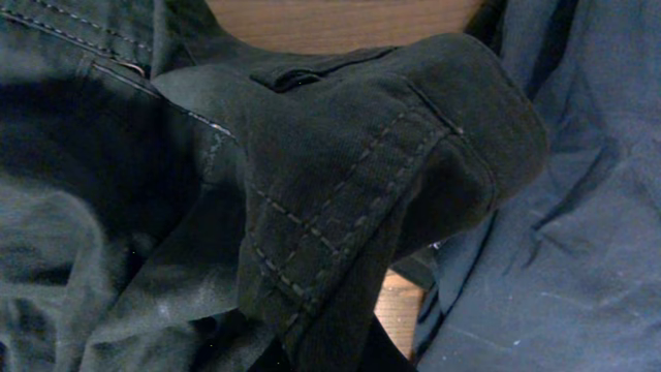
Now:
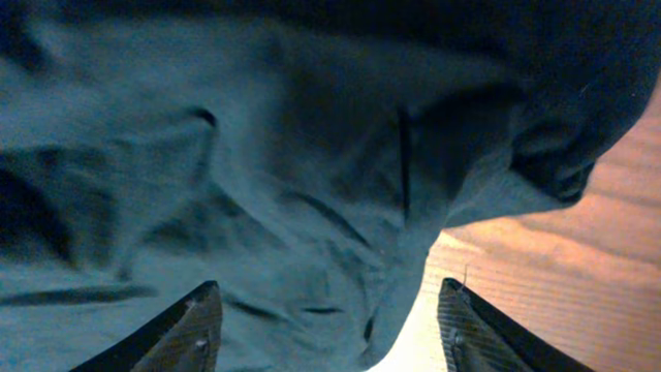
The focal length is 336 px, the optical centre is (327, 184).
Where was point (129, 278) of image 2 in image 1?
out of view
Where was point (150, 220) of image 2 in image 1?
out of view
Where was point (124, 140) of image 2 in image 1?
out of view
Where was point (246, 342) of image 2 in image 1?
out of view
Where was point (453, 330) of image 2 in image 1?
on the gripper
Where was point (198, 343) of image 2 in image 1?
on the gripper
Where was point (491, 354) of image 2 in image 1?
on the gripper
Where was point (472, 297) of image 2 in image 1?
on the gripper
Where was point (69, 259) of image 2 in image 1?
out of view
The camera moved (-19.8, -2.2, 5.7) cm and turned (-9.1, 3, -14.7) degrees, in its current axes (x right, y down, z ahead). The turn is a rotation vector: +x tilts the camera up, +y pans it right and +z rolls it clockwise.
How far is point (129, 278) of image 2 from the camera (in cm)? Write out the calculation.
In image 1: out of view, so can't triangulate
Depth ≈ 19.7 cm
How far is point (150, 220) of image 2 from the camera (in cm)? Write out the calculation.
In image 1: out of view, so can't triangulate
Depth ≈ 18.9 cm
